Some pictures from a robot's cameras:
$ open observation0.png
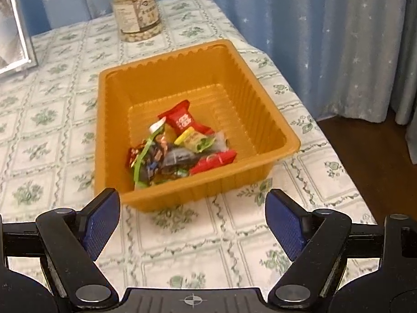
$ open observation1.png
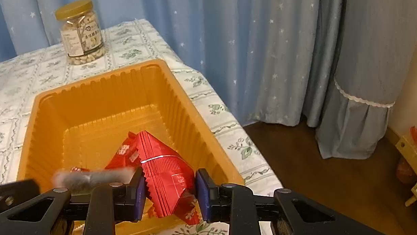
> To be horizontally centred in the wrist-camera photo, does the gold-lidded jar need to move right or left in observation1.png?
right
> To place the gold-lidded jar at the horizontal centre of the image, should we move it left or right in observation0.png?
right
